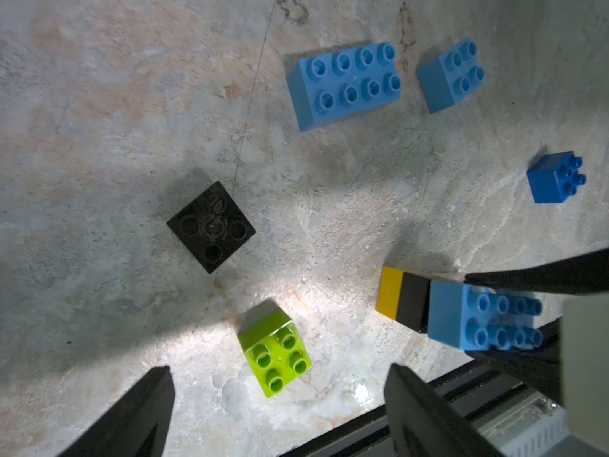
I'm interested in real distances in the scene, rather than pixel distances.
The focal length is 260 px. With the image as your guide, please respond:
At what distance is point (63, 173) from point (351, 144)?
16.2 centimetres

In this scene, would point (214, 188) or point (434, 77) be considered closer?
point (214, 188)

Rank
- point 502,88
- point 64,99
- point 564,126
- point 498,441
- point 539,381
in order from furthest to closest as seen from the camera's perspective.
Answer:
point 564,126
point 498,441
point 502,88
point 539,381
point 64,99

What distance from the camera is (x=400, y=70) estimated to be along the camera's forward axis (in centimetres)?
19.1

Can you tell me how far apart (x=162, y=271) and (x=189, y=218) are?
1.45 inches

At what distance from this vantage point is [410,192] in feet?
0.661

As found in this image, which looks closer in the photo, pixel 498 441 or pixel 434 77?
pixel 434 77

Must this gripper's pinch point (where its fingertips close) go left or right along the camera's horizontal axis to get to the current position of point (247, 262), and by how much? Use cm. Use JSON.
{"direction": "left", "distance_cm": 2.5}

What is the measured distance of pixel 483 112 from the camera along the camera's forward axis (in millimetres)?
230

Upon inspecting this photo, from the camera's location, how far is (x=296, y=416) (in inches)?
6.74

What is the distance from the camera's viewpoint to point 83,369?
117mm

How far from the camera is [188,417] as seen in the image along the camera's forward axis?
14.1cm

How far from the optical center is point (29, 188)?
10.5 centimetres

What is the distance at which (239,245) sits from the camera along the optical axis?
0.423 ft

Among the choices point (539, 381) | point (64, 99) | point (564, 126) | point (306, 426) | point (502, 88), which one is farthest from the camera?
point (564, 126)

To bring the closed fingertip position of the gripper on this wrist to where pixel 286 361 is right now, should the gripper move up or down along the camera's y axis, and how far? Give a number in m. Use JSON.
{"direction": "down", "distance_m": 0.019}

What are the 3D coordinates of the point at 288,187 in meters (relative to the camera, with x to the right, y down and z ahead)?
(-0.011, -0.024, 0.159)

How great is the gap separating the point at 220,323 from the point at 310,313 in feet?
0.193

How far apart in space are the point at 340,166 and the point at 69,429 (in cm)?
20.3

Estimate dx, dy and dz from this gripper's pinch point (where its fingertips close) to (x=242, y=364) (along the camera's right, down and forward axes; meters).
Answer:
(-0.029, 0.026, 0.059)

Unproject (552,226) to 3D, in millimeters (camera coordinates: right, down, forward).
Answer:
(245, -1, 283)

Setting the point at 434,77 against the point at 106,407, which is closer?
the point at 106,407

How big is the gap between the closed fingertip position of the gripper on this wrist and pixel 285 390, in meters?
0.087

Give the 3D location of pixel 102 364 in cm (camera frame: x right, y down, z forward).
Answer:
(-10.4, 6.6, 12.0)

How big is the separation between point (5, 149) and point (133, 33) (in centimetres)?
7.7

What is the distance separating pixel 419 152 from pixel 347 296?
114 mm

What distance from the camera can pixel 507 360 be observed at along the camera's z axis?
150 mm
